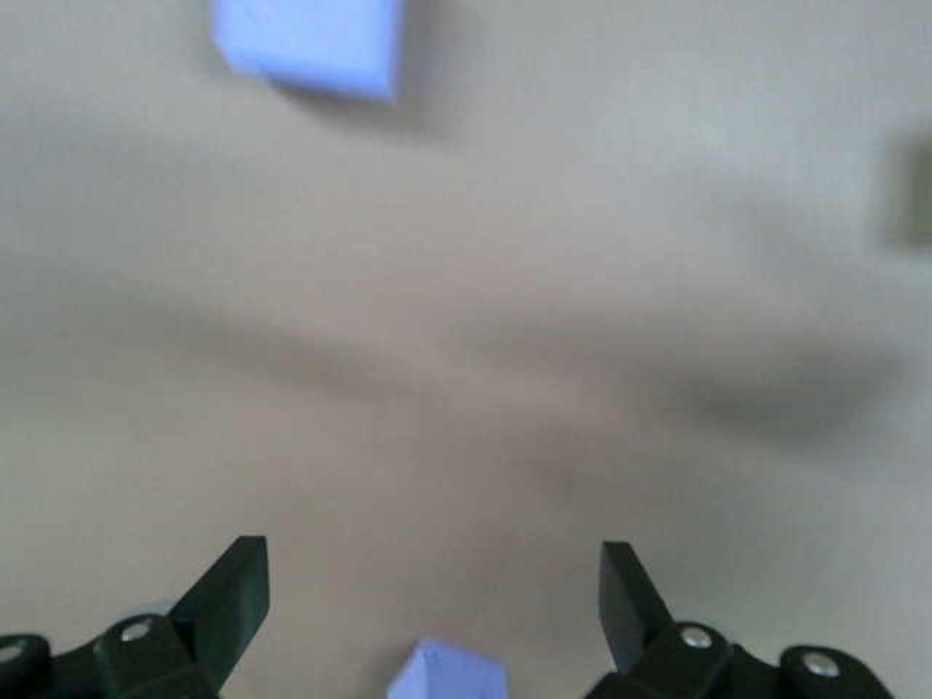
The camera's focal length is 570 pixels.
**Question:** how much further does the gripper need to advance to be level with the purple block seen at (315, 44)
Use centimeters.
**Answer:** 5.2 centimeters.

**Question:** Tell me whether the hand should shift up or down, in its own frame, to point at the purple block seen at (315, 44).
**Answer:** You'd move up.

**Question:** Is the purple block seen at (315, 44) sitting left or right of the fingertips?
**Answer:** Going by the photo, left.

